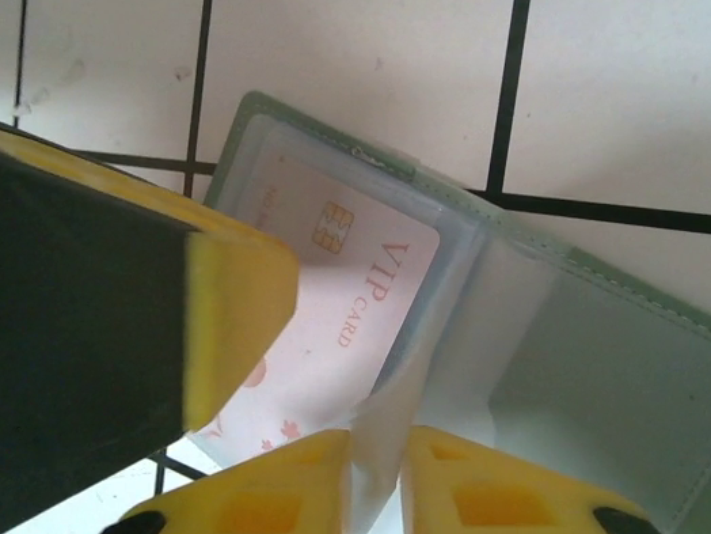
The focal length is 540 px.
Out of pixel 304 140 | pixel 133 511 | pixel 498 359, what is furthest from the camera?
pixel 304 140

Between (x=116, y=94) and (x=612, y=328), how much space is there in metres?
0.176

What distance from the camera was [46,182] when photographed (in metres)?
0.069

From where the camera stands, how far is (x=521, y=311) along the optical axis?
120 mm

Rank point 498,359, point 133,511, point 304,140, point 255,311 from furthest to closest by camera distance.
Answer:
point 304,140
point 498,359
point 255,311
point 133,511

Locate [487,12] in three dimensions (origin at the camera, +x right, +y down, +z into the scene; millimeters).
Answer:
(32, -61, 127)

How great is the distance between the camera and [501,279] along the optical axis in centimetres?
12.1

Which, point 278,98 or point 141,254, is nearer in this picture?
point 141,254

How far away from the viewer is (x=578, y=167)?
0.390ft

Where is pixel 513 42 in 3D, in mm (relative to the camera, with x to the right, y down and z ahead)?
(37, -53, 125)

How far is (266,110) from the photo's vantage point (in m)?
0.159

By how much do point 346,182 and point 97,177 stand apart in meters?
0.062

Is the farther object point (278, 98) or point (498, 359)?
point (278, 98)

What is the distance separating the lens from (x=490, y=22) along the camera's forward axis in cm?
12.7

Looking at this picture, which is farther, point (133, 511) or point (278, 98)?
point (278, 98)

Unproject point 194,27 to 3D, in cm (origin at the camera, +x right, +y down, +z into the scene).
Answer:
(-5.2, -7.7, 17.2)

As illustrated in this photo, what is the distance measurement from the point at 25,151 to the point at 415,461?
0.256 ft

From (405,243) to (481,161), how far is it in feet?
0.089

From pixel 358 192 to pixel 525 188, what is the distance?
41 millimetres

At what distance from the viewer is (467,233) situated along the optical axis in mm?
124

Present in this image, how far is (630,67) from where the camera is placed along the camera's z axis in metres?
0.113

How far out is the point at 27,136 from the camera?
10.8cm
